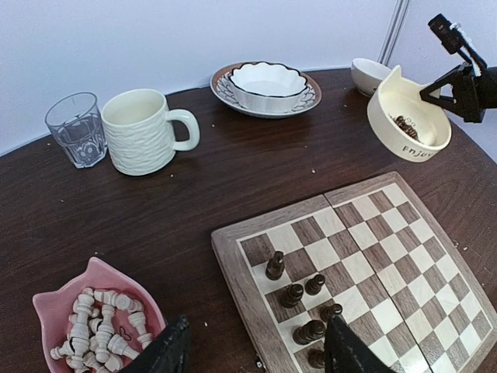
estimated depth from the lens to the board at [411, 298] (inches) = 9.2
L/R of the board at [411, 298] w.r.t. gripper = right
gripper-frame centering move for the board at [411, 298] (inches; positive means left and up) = -6.6, -4.5
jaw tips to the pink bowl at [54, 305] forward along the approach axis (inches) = 2.2
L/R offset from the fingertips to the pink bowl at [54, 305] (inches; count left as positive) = 7.5
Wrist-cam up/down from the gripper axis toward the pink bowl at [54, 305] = down
